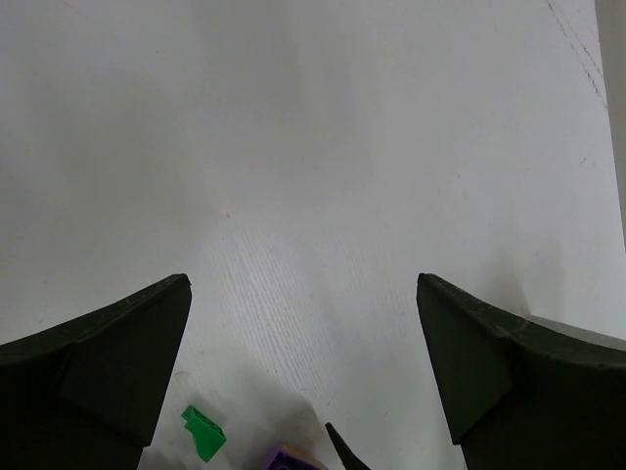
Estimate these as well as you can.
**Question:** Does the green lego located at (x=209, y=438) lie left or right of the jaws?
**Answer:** left

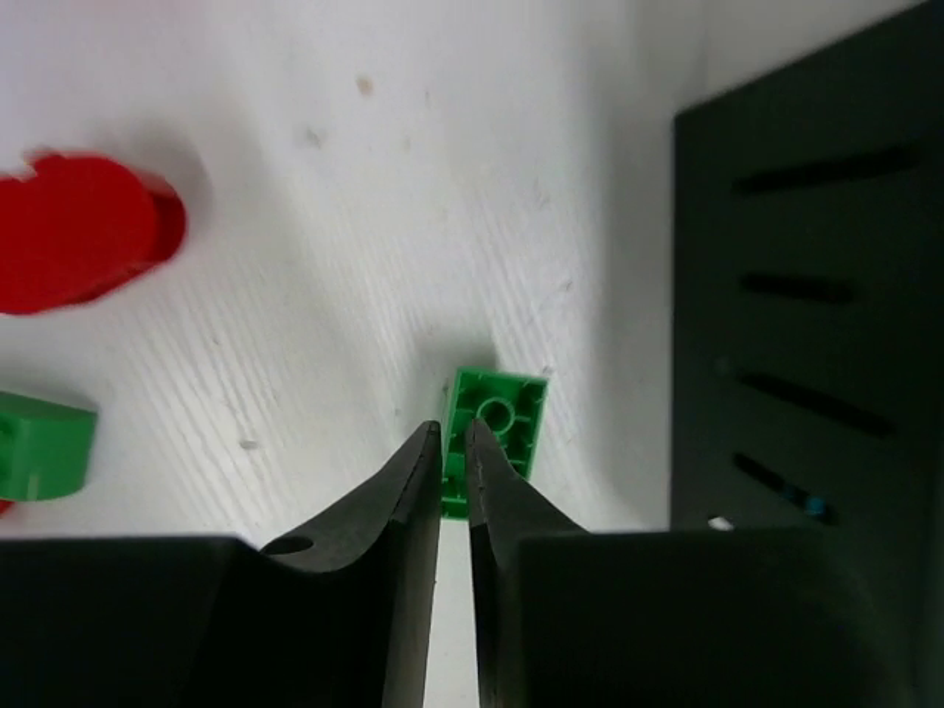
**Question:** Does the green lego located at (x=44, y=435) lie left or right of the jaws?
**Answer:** left

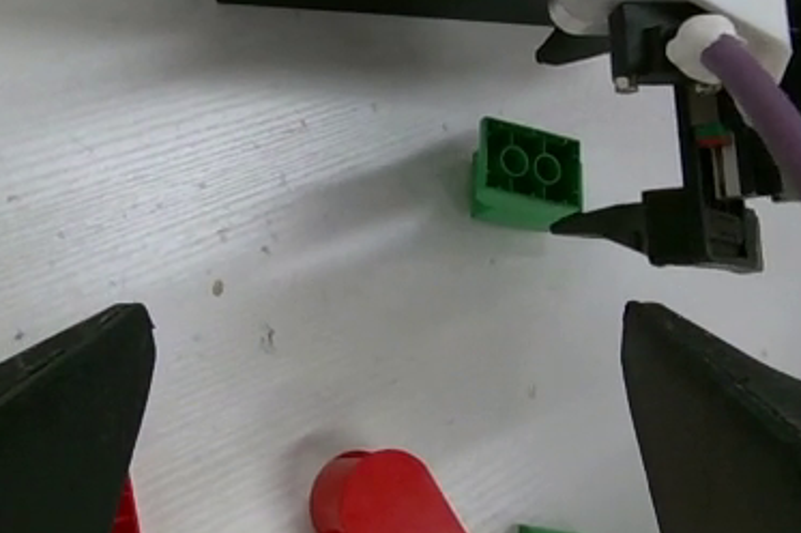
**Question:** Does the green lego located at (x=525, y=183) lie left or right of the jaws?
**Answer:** right

